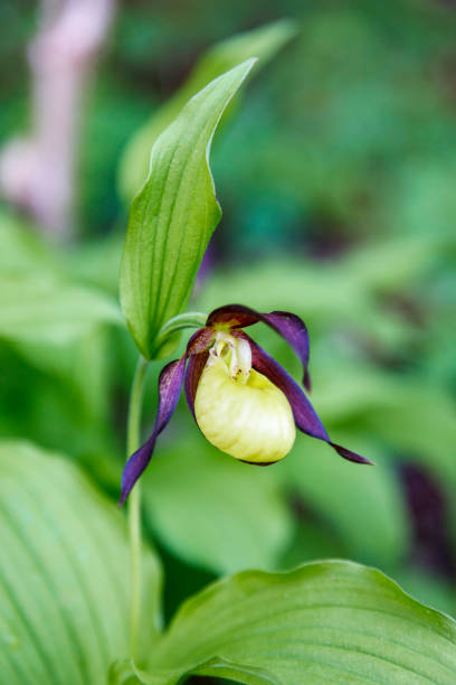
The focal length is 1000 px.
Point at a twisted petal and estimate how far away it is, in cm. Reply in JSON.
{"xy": [165, 406], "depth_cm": 32.1}
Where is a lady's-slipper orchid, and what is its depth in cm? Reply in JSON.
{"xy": [237, 392], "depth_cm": 32.0}
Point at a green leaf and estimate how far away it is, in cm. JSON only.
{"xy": [174, 214], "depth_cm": 32.9}
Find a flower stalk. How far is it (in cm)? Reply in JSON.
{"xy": [135, 505], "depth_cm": 36.0}
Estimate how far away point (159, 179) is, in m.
0.325
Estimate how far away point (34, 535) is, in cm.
38.0
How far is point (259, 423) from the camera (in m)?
0.313
